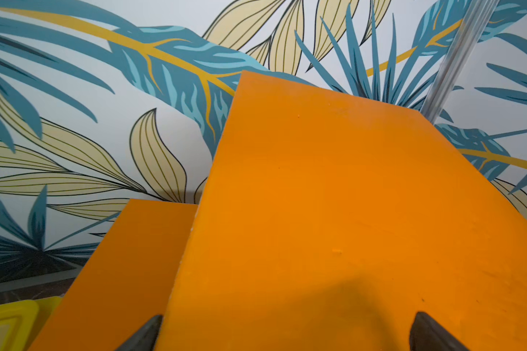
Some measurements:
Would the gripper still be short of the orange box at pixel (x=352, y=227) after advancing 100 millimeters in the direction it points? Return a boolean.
false
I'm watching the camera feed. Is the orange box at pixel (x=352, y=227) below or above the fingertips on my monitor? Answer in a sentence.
The orange box at pixel (x=352, y=227) appears above the fingertips in the photo.
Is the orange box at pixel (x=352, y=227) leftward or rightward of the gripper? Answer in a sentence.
With respect to the fingers, the orange box at pixel (x=352, y=227) is located on the right.
